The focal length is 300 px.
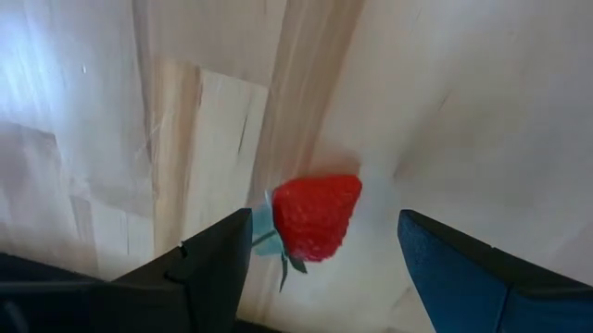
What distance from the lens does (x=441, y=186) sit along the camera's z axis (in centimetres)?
12.8

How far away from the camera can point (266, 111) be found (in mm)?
123

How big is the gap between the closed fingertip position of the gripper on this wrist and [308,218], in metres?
0.009

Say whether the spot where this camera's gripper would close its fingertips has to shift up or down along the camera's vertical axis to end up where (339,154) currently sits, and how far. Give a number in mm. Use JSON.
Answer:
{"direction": "up", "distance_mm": 26}

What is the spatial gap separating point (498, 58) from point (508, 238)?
0.263 feet

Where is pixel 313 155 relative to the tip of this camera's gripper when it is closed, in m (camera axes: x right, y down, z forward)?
(-0.004, -0.025, 0.019)

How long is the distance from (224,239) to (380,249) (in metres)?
0.09

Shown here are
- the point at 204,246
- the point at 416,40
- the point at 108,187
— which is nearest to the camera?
the point at 204,246

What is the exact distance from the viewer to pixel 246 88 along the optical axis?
0.392ft

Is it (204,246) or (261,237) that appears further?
(261,237)

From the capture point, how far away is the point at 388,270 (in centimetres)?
15.4

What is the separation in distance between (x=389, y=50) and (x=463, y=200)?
0.238ft

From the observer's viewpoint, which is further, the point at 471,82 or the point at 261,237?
the point at 261,237

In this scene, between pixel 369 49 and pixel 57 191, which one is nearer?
pixel 369 49

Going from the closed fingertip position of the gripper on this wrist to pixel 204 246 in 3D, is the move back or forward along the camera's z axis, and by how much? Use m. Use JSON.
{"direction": "back", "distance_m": 0.035}

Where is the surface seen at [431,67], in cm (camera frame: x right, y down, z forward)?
(4.7, -3.7, 10.6)

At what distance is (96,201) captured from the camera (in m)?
0.16

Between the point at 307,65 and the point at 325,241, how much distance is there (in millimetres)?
69

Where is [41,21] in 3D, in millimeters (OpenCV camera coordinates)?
(-104, -60, 120)

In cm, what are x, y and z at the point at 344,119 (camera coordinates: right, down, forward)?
(1.8, -2.0, 12.0)

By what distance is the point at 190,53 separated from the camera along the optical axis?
0.381 ft

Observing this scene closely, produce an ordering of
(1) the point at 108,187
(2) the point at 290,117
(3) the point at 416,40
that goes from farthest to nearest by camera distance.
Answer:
(1) the point at 108,187
(2) the point at 290,117
(3) the point at 416,40

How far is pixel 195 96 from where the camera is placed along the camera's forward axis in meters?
0.12

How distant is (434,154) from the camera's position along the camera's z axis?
4.82 inches

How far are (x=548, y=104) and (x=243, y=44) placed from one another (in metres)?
0.11

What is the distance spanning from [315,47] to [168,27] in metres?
0.06

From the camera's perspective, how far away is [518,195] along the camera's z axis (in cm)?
12.4
